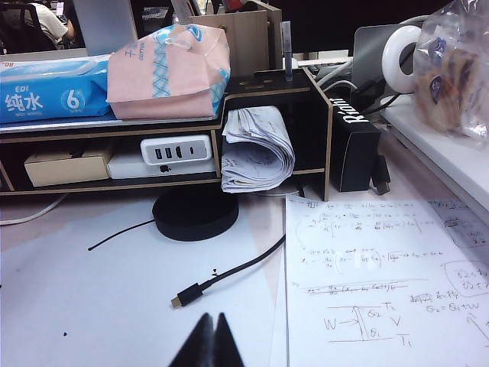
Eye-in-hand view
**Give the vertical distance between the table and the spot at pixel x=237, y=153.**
About 6.6cm.

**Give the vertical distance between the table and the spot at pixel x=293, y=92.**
About 10.6cm.

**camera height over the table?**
About 23.6cm.

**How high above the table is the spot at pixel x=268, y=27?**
About 17.2cm.

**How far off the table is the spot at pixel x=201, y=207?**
About 1.6cm.

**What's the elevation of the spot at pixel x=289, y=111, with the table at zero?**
About 6.5cm.

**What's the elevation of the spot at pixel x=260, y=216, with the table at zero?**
About 0.0cm.

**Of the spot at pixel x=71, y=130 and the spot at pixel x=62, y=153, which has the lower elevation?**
The spot at pixel x=62, y=153.

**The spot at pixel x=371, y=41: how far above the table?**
About 13.9cm.

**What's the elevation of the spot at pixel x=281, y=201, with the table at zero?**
About 0.0cm.

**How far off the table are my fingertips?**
About 15.7cm.

